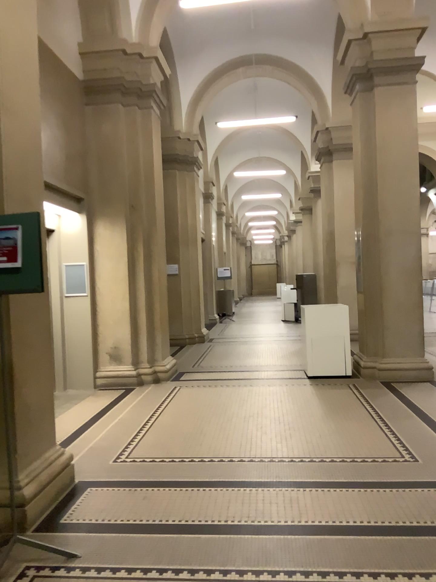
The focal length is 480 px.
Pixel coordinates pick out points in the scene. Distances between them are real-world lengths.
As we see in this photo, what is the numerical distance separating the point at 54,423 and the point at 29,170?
1.83m

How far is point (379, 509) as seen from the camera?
2.94 metres

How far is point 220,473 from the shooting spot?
3.57 meters

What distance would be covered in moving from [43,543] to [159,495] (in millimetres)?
835

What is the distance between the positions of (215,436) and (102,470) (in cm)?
107

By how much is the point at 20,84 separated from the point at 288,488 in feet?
10.3

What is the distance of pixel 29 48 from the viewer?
3.07 metres

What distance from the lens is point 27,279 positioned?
2422 millimetres

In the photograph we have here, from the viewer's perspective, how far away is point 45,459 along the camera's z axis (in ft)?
10.6

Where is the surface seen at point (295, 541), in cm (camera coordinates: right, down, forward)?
(41, 136, 261)

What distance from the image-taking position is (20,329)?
2.98 m

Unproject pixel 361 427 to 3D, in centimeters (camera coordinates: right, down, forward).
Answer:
(129, 125, 436)

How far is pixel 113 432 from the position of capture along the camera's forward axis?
15.0ft

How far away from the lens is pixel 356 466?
358 cm

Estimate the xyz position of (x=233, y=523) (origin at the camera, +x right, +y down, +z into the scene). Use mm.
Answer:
(88, 1373, 2836)

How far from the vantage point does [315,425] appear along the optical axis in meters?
4.48

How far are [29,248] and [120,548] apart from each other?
5.49ft
